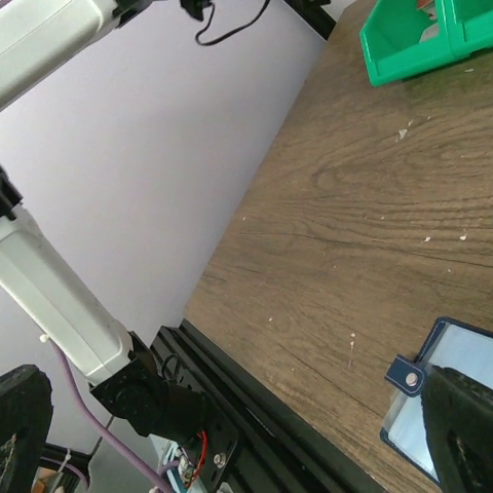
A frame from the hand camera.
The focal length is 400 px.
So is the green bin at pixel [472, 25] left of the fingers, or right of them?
right
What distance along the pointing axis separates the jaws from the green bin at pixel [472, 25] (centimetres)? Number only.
36
